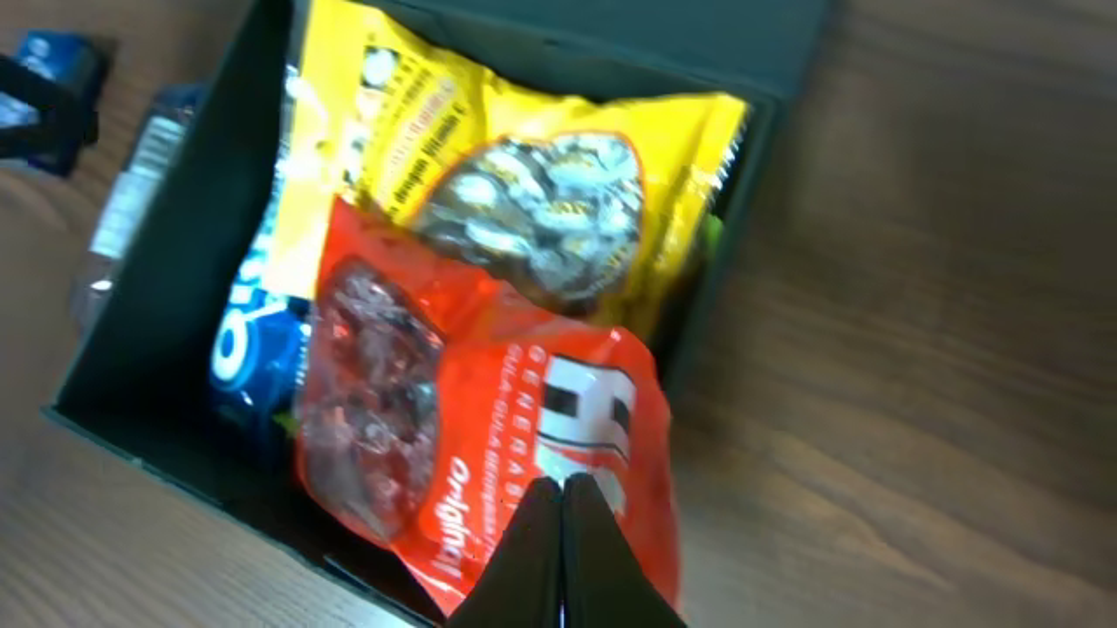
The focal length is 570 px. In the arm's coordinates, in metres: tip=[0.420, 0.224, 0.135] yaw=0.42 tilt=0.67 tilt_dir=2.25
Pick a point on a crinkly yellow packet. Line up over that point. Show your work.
Crinkly yellow packet: pixel (552, 189)
Spot straight below the gripper: (622, 470)
Offset right in the picture ≈ -0.019 m
Offset up in the picture ≈ 0.098 m
Picture right, in the arm's axes = (cos(yaw), sin(yaw)) = (cos(0.42), sin(0.42)) = (0.913, 0.408)
Picture up, in the arm's axes = (-sin(yaw), cos(yaw)) = (-0.408, 0.913)
Move = offset right * picture right + offset up * picture up = -0.019 * (0.913, 0.408) + 0.098 * (-0.408, 0.913) = (-0.057, 0.082) m
Target = tip + move = (0.420, 0.224) + (-0.057, 0.082) = (0.363, 0.306) m
Distance to move = sqrt((-0.057)^2 + 0.082^2) = 0.100 m
Lined up before moving (within 0.02 m)? 0.100 >= 0.02, so no
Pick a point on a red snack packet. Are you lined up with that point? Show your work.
Red snack packet: pixel (475, 395)
Spot straight below the gripper: (622, 470)
Offset right in the picture ≈ -0.026 m
Offset up in the picture ≈ 0.023 m
Picture right, in the arm's axes = (cos(yaw), sin(yaw)) = (cos(0.42), sin(0.42)) = (0.913, 0.408)
Picture up, in the arm's axes = (-sin(yaw), cos(yaw)) = (-0.408, 0.913)
Move = offset right * picture right + offset up * picture up = -0.026 * (0.913, 0.408) + 0.023 * (-0.408, 0.913) = (-0.033, 0.010) m
Target = tip + move = (0.420, 0.224) + (-0.033, 0.010) = (0.387, 0.234) m
Distance to move = sqrt((-0.033)^2 + 0.010^2) = 0.034 m
Lined up (within 0.02 m)? 0.034 >= 0.02, so no
